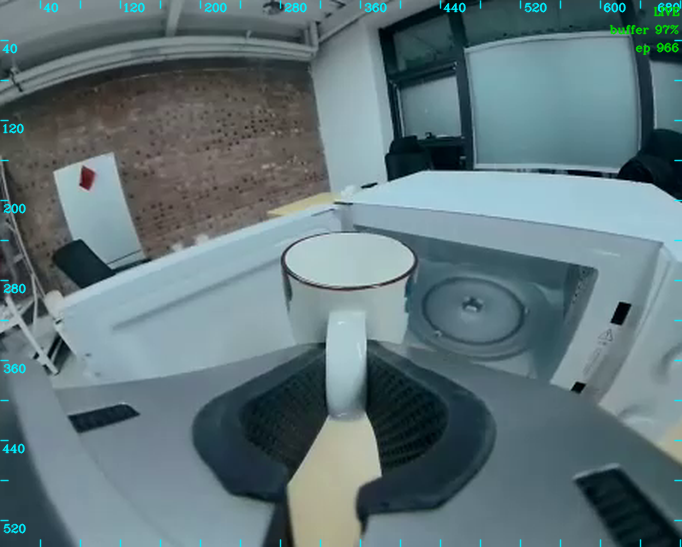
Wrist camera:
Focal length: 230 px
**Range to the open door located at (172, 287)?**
About 0.22 metres.

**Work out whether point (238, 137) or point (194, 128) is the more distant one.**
Point (238, 137).

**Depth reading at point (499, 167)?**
About 1.94 metres.

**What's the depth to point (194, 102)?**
About 1.87 metres.

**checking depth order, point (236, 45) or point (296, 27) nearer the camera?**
Point (236, 45).

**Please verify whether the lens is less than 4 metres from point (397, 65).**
Yes.

